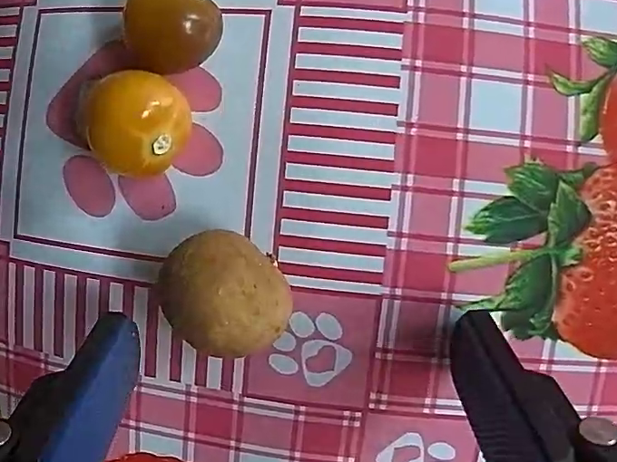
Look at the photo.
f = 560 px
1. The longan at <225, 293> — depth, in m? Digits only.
0.106
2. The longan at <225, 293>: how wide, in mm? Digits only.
28
